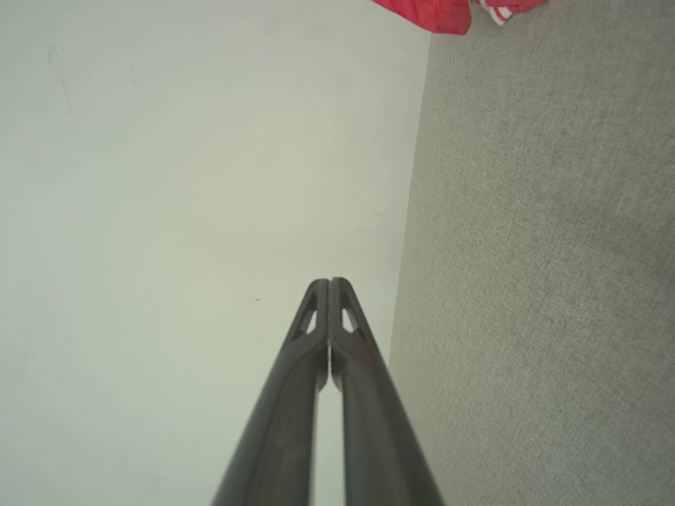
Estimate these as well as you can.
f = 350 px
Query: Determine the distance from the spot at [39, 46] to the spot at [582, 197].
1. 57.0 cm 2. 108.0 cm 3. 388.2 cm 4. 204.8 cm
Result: 1
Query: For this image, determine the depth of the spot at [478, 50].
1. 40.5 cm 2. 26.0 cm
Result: 2
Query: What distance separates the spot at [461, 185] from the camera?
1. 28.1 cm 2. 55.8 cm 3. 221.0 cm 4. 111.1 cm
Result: 1
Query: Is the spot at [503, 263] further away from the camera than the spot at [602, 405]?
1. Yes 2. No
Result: 1
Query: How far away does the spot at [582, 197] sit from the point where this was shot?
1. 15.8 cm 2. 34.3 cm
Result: 1
